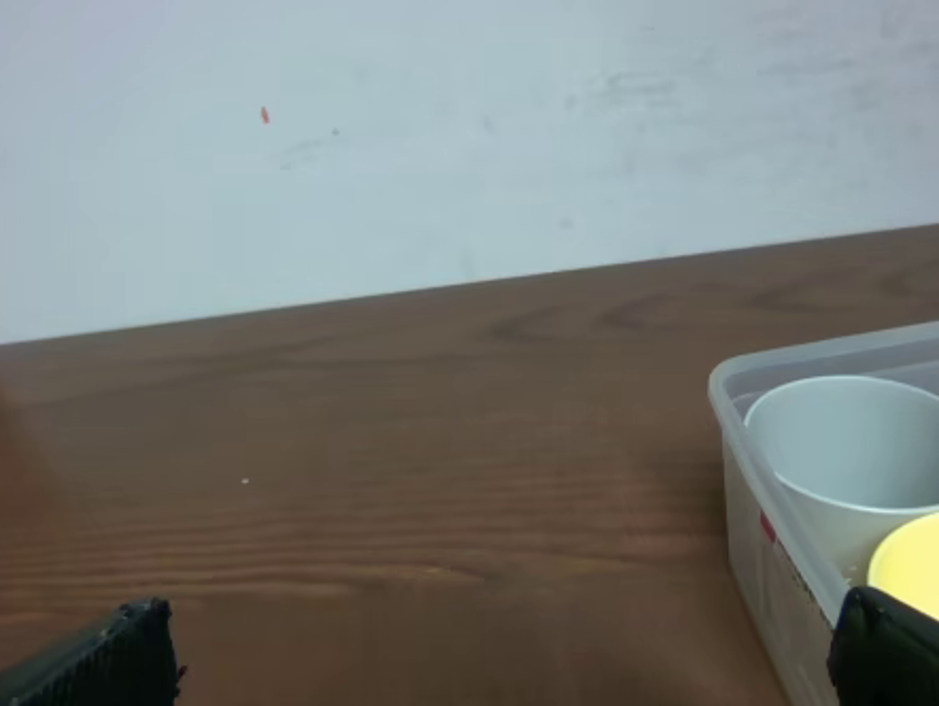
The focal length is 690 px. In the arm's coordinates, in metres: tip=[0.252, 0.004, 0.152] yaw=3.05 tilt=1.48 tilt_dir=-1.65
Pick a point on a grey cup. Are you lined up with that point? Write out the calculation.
Grey cup: at (869, 445)
Where the gripper would land if lowered straight down: below the image
Offset right in the image ≈ 0.138 m
Offset up in the image ≈ 0.153 m
Image right, in the arm's axes = (cos(yaw), sin(yaw)) = (cos(3.05), sin(3.05)) = (-0.996, 0.091)
Image up, in the arm's axes = (-sin(yaw), cos(yaw)) = (-0.091, -0.996)
Move = offset right * image right + offset up * image up = 0.138 * (-0.996, 0.091) + 0.153 * (-0.091, -0.996) = (-0.151, -0.140) m
New position = tip + move = (0.252, 0.004) + (-0.151, -0.140) = (0.101, -0.136) m
Length of the move = sqrt((-0.151)^2 + (-0.140)^2) = 0.206 m
Lined up (within 0.02 m)? 0.206 >= 0.02, so no
